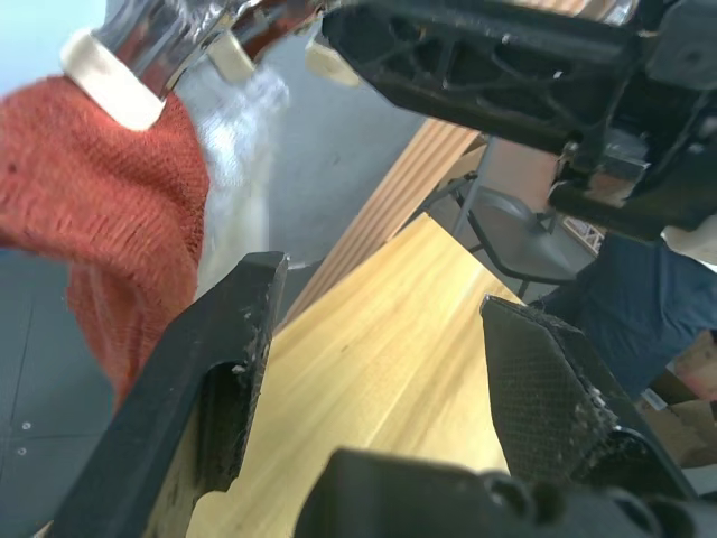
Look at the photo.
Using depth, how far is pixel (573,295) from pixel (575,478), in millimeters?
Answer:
Somewhere around 902 millimeters.
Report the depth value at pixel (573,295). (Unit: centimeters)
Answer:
Roughly 87.4 centimeters from the viewpoint.
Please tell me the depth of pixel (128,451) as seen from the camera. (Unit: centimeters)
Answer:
It's roughly 5.2 centimeters from the lens.
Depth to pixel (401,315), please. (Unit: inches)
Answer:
Around 14.7 inches.
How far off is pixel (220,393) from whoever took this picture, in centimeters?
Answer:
I'd say 6.3 centimeters.
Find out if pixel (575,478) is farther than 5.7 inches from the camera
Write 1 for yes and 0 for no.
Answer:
0
